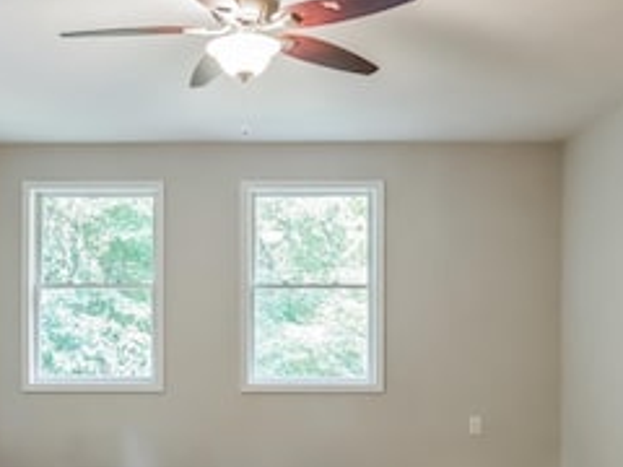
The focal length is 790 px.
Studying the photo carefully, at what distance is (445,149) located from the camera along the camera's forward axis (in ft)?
18.6

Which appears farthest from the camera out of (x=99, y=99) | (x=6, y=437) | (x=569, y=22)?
(x=6, y=437)

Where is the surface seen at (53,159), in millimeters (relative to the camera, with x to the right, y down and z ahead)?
(-1825, -506, 5506)

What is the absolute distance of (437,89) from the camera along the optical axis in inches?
171

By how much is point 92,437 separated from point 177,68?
2.81m

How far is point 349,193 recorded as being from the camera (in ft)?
18.6

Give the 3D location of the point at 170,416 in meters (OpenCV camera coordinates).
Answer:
(-1.00, 1.30, 5.39)

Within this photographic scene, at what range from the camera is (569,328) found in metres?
5.42

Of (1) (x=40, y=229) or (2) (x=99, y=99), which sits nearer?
(2) (x=99, y=99)

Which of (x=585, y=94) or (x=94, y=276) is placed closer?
(x=585, y=94)

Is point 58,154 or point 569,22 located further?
point 58,154

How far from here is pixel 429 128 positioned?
522cm

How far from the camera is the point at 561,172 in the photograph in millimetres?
5666

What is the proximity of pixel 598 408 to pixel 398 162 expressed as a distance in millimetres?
2101

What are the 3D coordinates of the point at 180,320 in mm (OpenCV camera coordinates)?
(-934, 623, 5463)

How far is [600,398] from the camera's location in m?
4.89

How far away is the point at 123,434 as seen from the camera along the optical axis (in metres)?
5.35

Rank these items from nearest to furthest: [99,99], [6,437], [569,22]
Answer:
1. [569,22]
2. [99,99]
3. [6,437]

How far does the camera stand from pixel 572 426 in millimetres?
5315

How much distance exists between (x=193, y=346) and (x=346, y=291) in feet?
3.77

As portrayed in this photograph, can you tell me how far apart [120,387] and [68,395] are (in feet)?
1.22

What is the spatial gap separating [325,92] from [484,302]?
2.08 meters

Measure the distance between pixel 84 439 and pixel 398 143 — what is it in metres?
3.03
